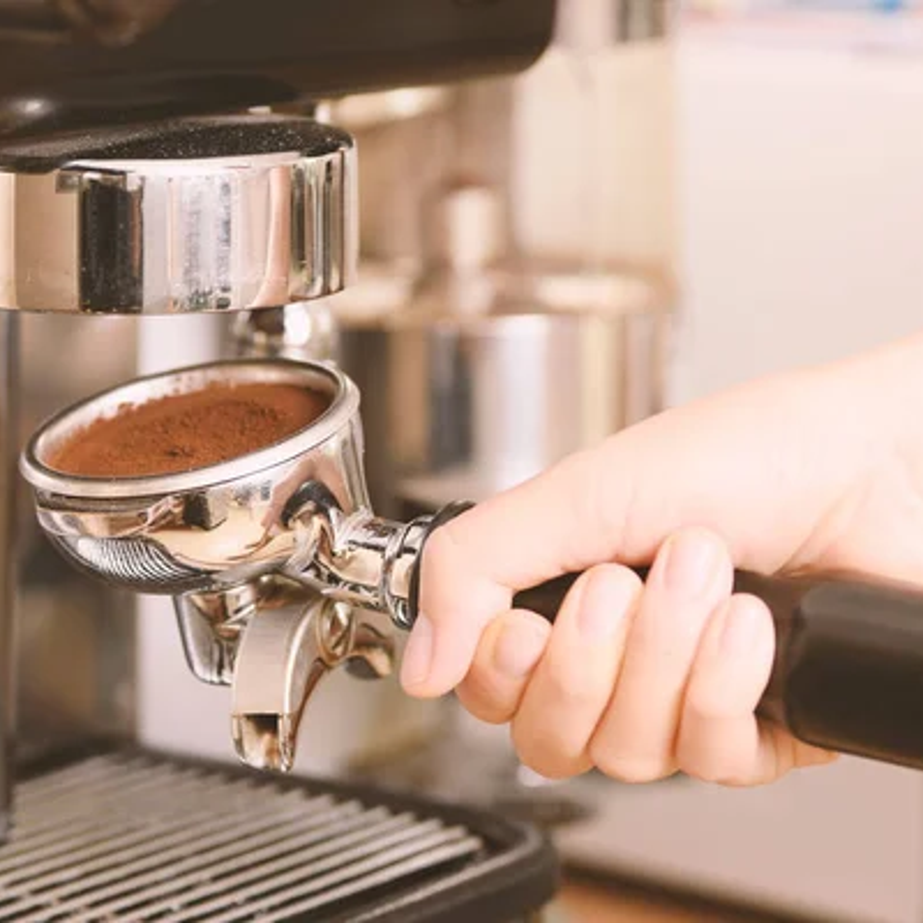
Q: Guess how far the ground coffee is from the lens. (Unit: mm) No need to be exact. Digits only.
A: 680
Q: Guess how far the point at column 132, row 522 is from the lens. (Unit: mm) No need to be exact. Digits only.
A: 639
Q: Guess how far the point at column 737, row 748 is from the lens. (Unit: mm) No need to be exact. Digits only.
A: 647
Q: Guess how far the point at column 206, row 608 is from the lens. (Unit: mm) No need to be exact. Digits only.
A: 691
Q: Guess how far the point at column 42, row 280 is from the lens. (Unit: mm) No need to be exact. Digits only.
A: 641
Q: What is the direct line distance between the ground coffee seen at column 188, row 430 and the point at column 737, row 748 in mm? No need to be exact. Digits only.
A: 126
